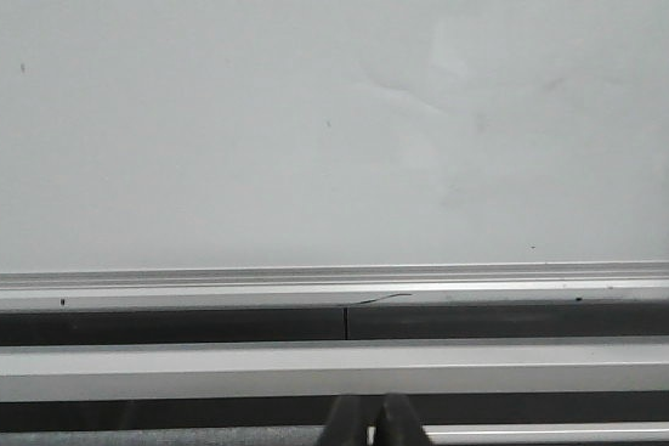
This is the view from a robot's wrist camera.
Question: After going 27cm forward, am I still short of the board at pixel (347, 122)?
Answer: no

